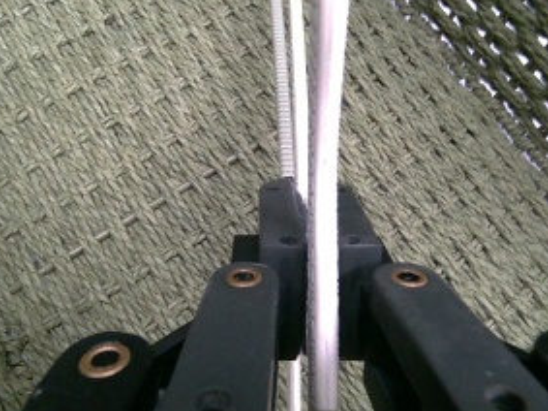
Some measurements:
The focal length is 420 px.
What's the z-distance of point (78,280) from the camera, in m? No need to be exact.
0.18
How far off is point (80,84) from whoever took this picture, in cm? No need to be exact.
21
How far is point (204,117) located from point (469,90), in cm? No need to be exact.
14
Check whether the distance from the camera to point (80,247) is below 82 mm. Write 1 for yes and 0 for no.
0
